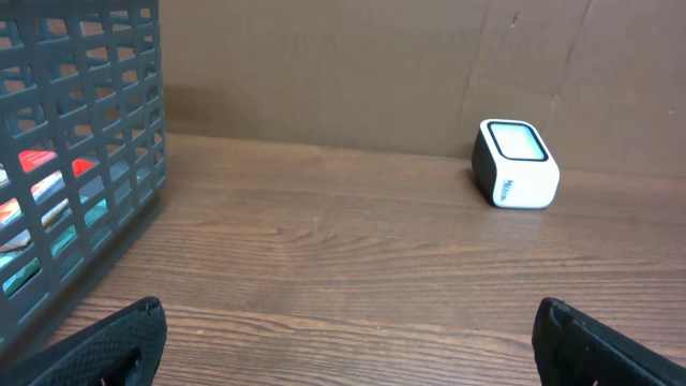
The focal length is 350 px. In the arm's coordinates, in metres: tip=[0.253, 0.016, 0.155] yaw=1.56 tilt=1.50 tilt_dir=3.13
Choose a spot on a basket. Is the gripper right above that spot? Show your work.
Basket: pixel (84, 79)
Where the gripper would land: below the picture
Gap right in the picture ≈ -0.189 m
Gap up in the picture ≈ 0.189 m
Picture right, in the arm's axes = (cos(yaw), sin(yaw)) = (cos(1.56), sin(1.56)) = (0.011, 1.000)
Picture up, in the arm's axes = (-sin(yaw), cos(yaw)) = (-1.000, 0.011)
Move = gap right * picture right + gap up * picture up = -0.189 * (0.011, 1.000) + 0.189 * (-1.000, 0.011) = (-0.191, -0.187) m
Target = tip + move = (0.253, 0.016) + (-0.191, -0.187) = (0.062, -0.171) m
Length of the move = sqrt((-0.191)^2 + (-0.187)^2) = 0.267 m
Lined up (within 0.02 m)? 0.267 >= 0.02, so no
